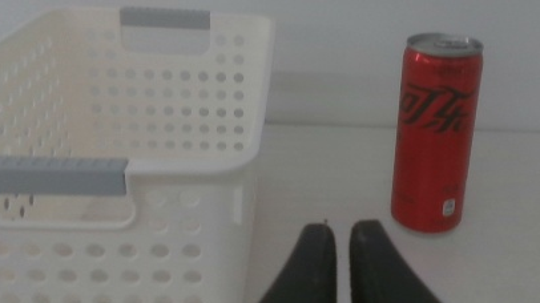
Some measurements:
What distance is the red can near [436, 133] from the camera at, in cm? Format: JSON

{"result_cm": 42.3}

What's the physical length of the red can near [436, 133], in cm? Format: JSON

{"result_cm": 14.9}

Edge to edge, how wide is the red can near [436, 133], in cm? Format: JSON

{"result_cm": 5.4}

